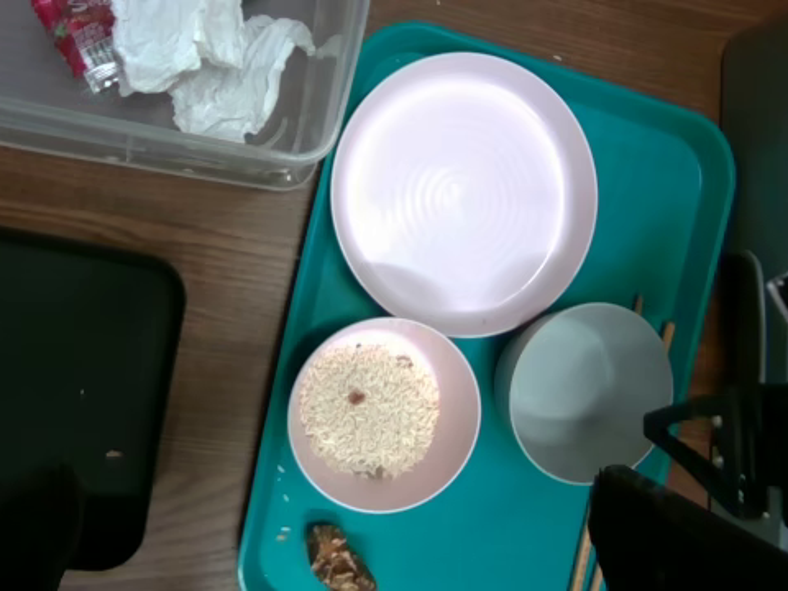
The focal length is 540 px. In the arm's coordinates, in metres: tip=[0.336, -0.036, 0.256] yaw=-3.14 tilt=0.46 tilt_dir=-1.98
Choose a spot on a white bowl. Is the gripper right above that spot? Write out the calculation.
White bowl: pixel (386, 494)
Spot straight below the gripper: (260, 332)
Offset right in the image ≈ 0.079 m
Offset up in the image ≈ -0.101 m
Image right, in the arm's axes = (cos(yaw), sin(yaw)) = (cos(-3.14), sin(-3.14)) = (-1.000, -0.002)
Image up, in the arm's axes = (-sin(yaw), cos(yaw)) = (0.002, -1.000)
Move = offset right × image right + offset up × image up = 0.079 × (-1.000, -0.002) + (-0.101) × (0.002, -1.000) = (-0.079, 0.101) m
New position = tip + move = (0.336, -0.036) + (-0.079, 0.101) = (0.257, 0.065) m
Distance to move = √((-0.079)² + 0.101²) = 0.128 m
Lined up (within 0.02 m)? 0.128 ≥ 0.02, so no
